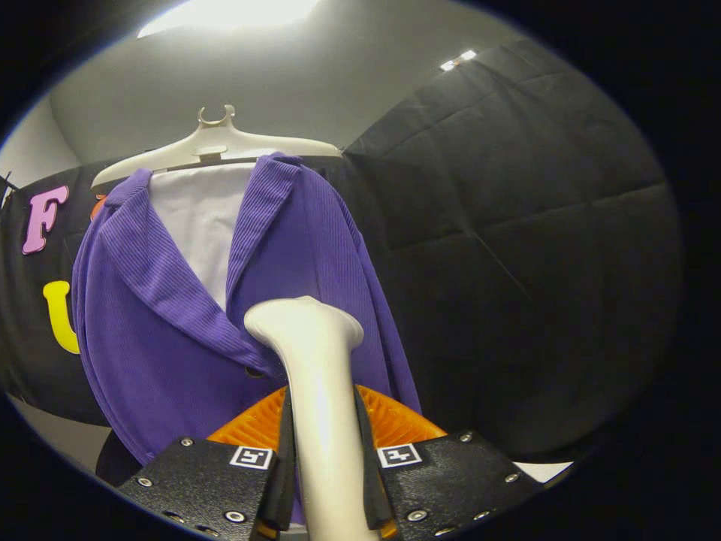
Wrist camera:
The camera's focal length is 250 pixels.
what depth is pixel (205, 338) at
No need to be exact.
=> 16 centimetres
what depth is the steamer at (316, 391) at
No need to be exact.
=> 11 centimetres
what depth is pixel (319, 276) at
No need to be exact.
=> 24 centimetres
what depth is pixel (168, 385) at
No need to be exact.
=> 15 centimetres
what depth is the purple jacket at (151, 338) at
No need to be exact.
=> 16 centimetres
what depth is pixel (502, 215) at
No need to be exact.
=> 49 centimetres
